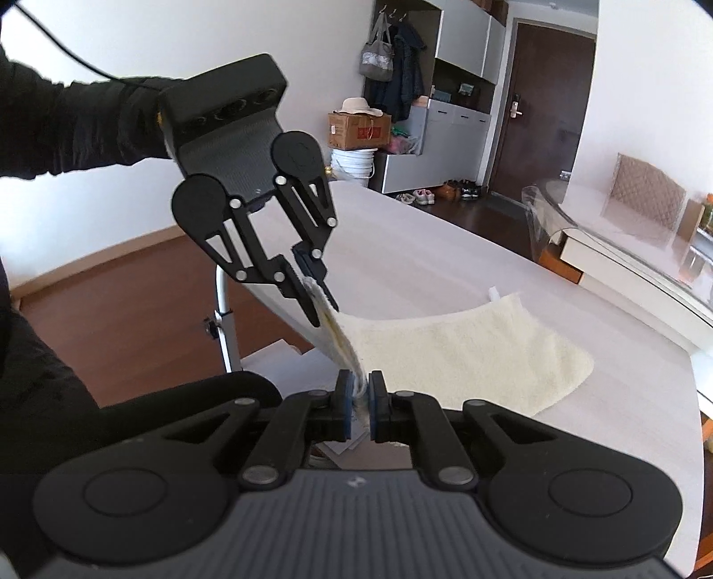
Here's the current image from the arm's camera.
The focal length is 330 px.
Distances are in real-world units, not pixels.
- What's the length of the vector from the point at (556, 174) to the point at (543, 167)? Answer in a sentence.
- The point at (543, 167) lies at a distance from the point at (556, 174) of about 0.16 meters.
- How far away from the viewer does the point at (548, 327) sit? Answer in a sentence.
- The point at (548, 327) is at a depth of 0.34 meters.
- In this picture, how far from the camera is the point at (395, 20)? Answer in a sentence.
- The depth at the point at (395, 20) is 1.89 meters.
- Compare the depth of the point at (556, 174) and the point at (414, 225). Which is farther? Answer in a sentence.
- Of the point at (556, 174) and the point at (414, 225), the more remote from the camera is the point at (556, 174).
